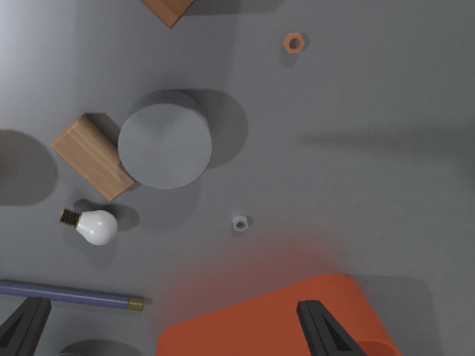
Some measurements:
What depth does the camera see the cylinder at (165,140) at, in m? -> 0.195 m
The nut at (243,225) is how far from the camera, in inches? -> 10.3 in
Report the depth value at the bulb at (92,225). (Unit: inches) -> 8.8 in
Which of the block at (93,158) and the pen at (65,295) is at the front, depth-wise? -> The block
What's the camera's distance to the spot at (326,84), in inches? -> 8.8 in
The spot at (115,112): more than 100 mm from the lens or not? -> Yes
